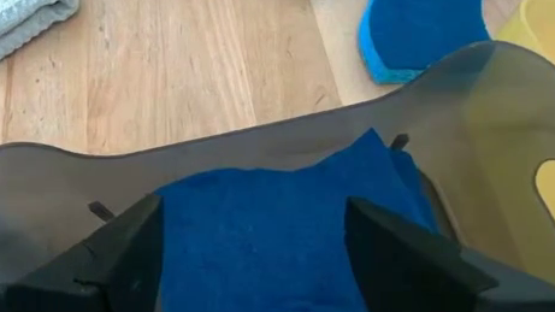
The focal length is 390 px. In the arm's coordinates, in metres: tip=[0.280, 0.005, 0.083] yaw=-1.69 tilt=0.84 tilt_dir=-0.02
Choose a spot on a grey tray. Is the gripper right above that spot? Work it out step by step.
Grey tray: pixel (508, 106)
Spot straight below the gripper: (260, 245)
Gap right in the image ≈ 0.091 m
Gap up in the image ≈ 0.042 m
Image right, in the arm's axes = (cos(yaw), sin(yaw)) = (cos(-1.69), sin(-1.69)) = (-0.119, -0.993)
Image up, in the arm's axes = (-sin(yaw), cos(yaw)) = (0.993, -0.119)
Move = gap right × image right + gap up × image up = 0.091 × (-0.119, -0.993) + 0.042 × (0.993, -0.119) = (0.031, -0.095) m
New position = tip + move = (0.280, 0.005) + (0.031, -0.095) = (0.311, -0.090) m
Length of the move = √(0.031² + (-0.095)²) = 0.100 m
Lined up (within 0.02 m)? 0.100 ≥ 0.02, so no
